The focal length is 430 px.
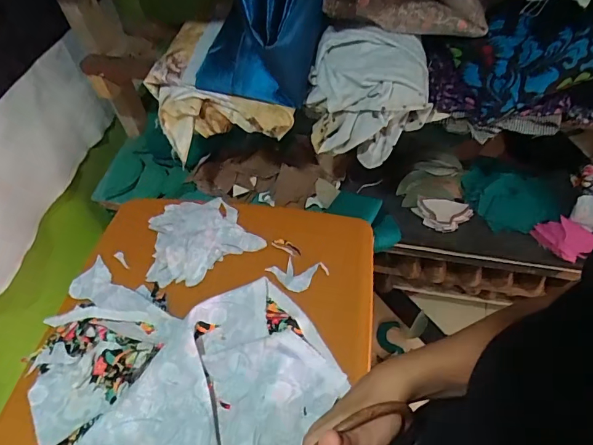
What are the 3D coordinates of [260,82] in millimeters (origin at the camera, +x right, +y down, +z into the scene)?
(-57, -224, 699)

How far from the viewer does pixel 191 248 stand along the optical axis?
0.739 m

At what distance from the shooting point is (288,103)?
0.714 meters

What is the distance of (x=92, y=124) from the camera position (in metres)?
1.048

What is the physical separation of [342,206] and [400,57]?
284mm

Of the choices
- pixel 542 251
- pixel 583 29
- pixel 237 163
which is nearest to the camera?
pixel 583 29

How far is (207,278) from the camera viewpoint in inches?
28.26

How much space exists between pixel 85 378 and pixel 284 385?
0.285 meters

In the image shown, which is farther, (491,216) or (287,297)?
(491,216)

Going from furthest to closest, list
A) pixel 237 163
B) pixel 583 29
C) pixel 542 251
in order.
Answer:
pixel 237 163
pixel 542 251
pixel 583 29

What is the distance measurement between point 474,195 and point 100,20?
83.4 cm

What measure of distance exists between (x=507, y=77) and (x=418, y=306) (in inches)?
35.20

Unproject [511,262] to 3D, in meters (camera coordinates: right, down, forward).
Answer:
(0.428, 0.079, 0.837)

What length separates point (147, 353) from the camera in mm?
636

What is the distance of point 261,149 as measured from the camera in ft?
3.331

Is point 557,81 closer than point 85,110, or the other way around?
point 557,81

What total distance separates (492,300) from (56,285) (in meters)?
1.123

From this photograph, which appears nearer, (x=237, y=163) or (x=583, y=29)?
(x=583, y=29)

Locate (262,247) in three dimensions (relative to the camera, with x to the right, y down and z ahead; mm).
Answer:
(-57, 42, 738)

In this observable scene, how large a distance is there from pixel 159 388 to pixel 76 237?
605 mm

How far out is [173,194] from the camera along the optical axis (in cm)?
96.5

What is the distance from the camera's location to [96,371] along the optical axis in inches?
24.59

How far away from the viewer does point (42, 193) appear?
0.916 metres
